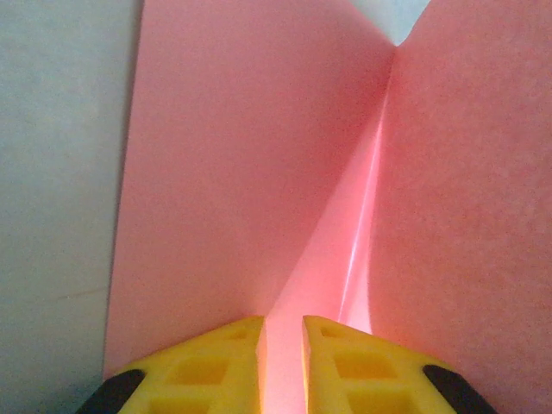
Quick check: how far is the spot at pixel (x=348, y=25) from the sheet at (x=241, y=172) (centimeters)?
Somewhere around 5.3 cm.
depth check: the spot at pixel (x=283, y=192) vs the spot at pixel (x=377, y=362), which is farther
I'd go with the spot at pixel (x=283, y=192).
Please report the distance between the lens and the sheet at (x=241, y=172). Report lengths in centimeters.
About 7.7 cm.
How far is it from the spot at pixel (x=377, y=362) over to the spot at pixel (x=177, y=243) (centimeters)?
It comes to 4.8 cm.
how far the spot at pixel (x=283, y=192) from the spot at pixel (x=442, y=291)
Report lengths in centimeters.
About 4.4 cm apart.
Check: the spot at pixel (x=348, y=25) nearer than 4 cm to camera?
nope
